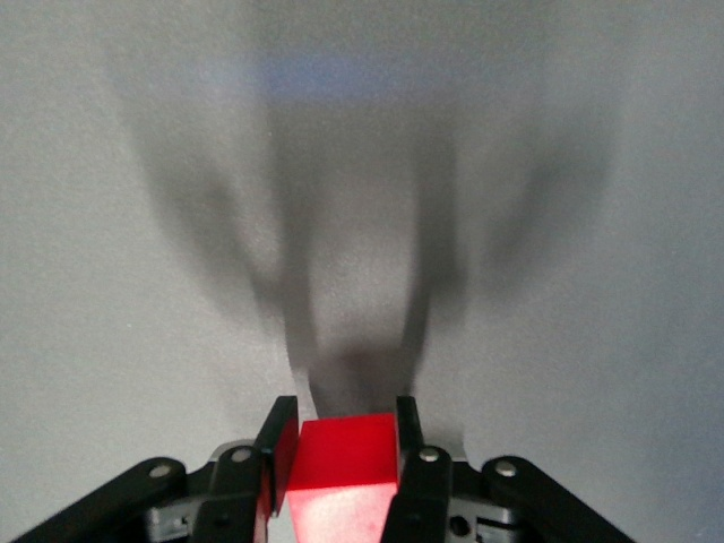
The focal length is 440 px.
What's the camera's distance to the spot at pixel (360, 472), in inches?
5.1
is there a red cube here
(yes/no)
Yes
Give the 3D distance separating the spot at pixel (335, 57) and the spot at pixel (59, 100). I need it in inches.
2.9
